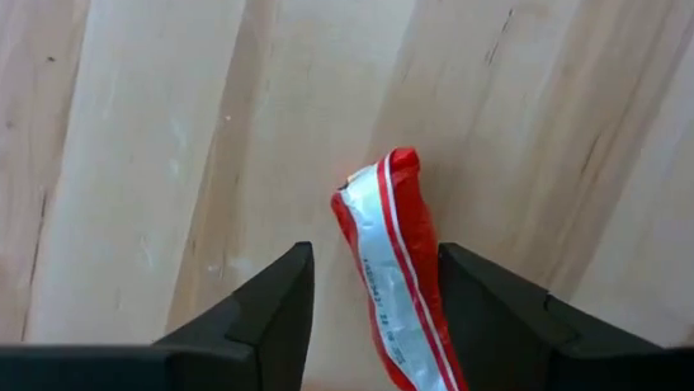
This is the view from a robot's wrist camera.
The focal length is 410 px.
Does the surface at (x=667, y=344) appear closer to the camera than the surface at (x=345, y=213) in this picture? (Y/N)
N
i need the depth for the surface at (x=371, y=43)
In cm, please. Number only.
11.7
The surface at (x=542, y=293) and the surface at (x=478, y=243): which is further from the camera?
surface at (x=478, y=243)
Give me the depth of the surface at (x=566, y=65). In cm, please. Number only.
11.8
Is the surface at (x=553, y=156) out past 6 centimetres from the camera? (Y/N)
Y
